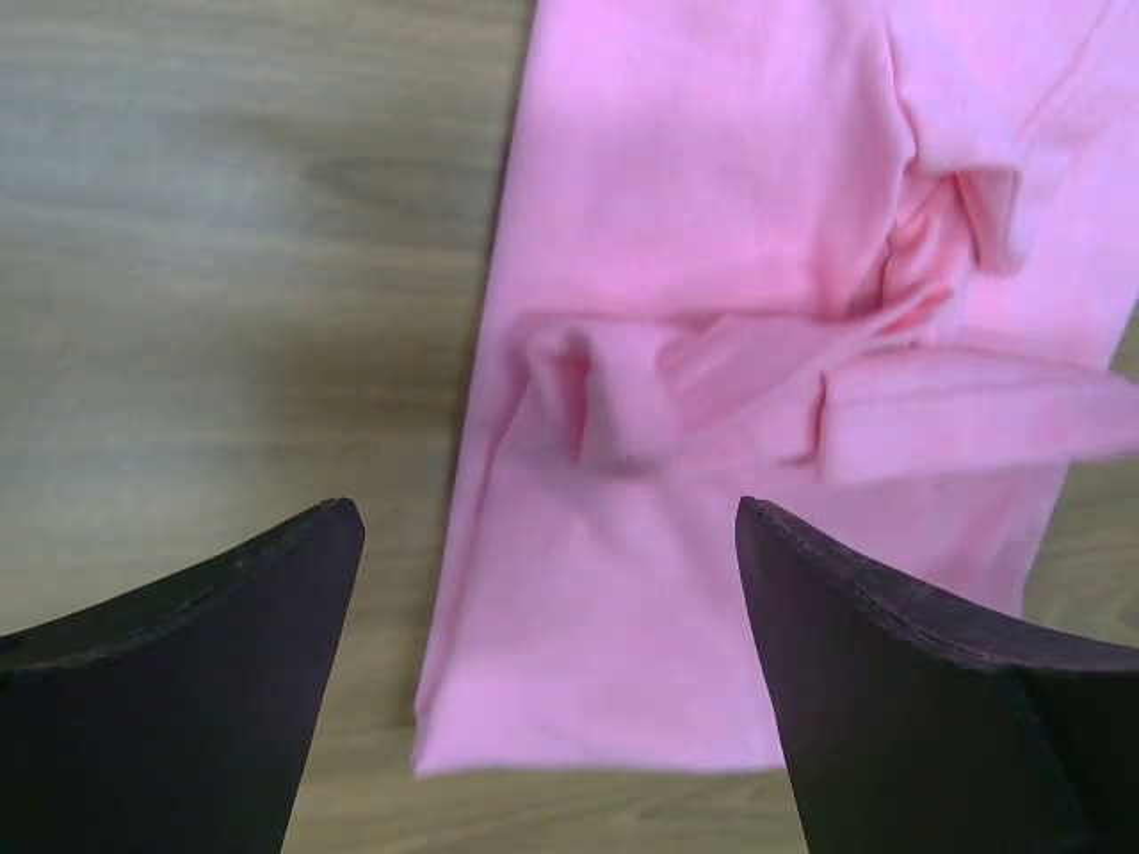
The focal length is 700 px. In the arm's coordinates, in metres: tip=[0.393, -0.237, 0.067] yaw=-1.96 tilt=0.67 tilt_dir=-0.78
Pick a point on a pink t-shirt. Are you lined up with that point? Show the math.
Pink t-shirt: pixel (815, 271)
Going straight down, the gripper lands at: (504, 451)
Offset right in the image ≈ 0.094 m
Offset up in the image ≈ 0.046 m
Image right, in the arm's axes = (cos(yaw), sin(yaw)) = (cos(-1.96), sin(-1.96)) = (-0.379, -0.925)
Image up, in the arm's axes = (-sin(yaw), cos(yaw)) = (0.925, -0.379)
Move = offset right × image right + offset up × image up = 0.094 × (-0.379, -0.925) + 0.046 × (0.925, -0.379) = (0.007, -0.104) m
New position = tip + move = (0.393, -0.237) + (0.007, -0.104) = (0.400, -0.341) m
Length of the move = √(0.007² + (-0.104)²) = 0.104 m
Lined up (within 0.02 m)? 0.104 ≥ 0.02, so no
